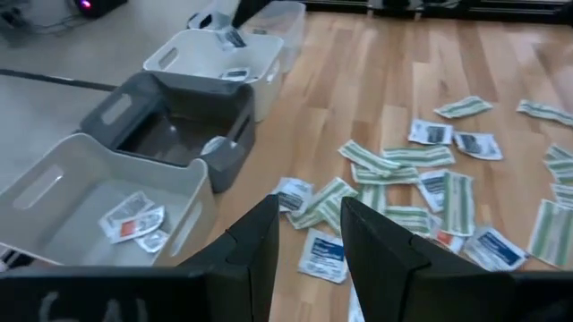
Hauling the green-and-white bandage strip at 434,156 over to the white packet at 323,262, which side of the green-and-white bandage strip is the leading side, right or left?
Left
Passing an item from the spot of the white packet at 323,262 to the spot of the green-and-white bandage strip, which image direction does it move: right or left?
Right
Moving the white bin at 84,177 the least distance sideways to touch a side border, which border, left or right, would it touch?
Left
